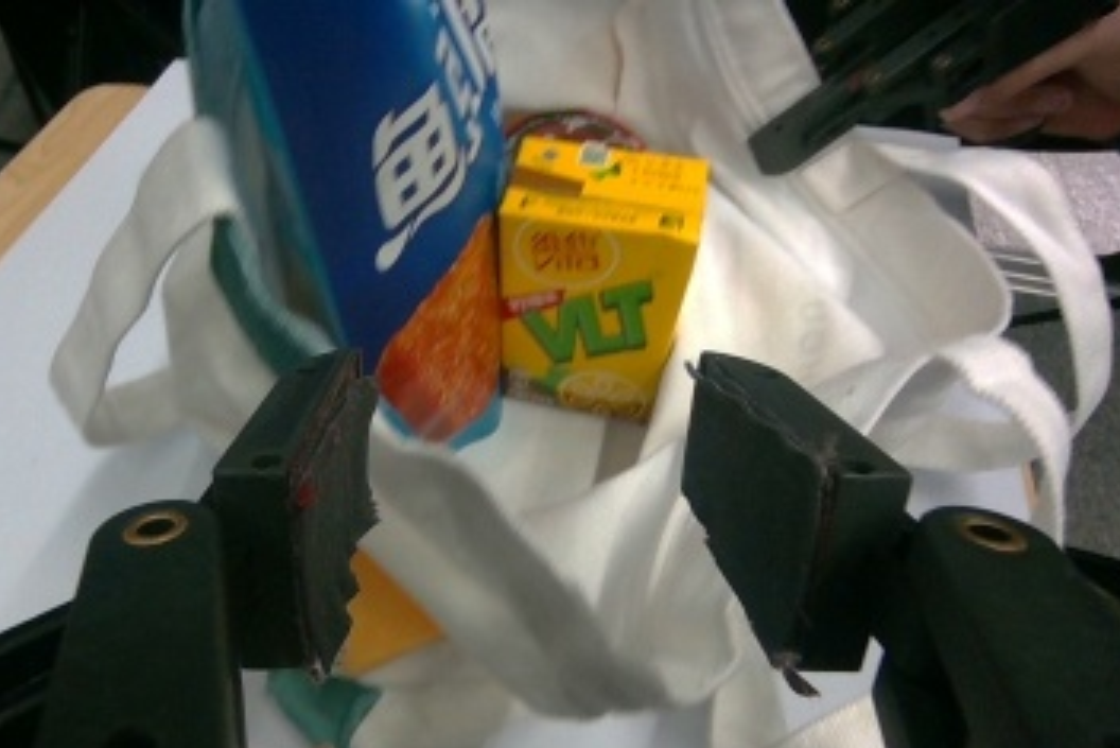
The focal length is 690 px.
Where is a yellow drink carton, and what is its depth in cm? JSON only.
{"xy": [602, 205], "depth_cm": 21.8}
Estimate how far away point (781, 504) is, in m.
0.080
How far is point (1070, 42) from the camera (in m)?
0.252
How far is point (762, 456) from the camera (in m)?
0.084
